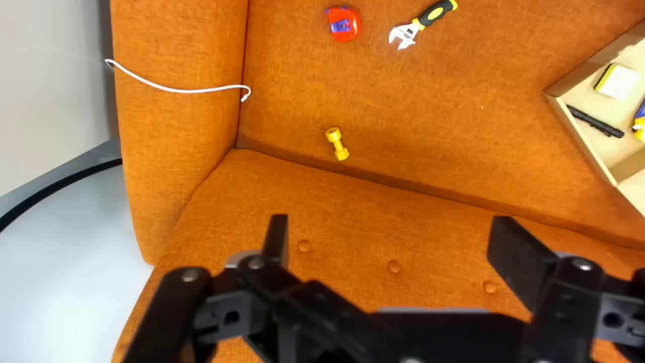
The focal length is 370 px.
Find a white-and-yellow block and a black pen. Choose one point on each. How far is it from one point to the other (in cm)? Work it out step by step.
White-and-yellow block: at (619, 81), depth: about 69.6 cm
Black pen: at (596, 121), depth: about 73.8 cm
Offset across the image: about 6.9 cm
Depth offset = 73.8 - 69.6 = 4.2 cm
Distance = sqrt(offset across the image^2 + depth offset^2) = sqrt(6.9^2 + 4.2^2) = 8.1 cm
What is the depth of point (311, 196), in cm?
76.4
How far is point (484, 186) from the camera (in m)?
0.851
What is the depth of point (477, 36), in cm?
71.5
